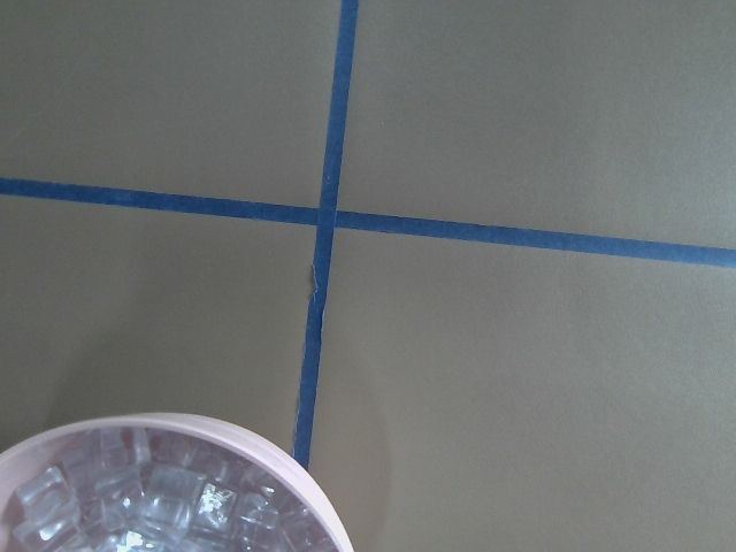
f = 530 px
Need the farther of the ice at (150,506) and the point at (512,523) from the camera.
The point at (512,523)

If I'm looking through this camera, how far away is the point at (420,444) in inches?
12.2in

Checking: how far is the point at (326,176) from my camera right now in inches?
12.2in

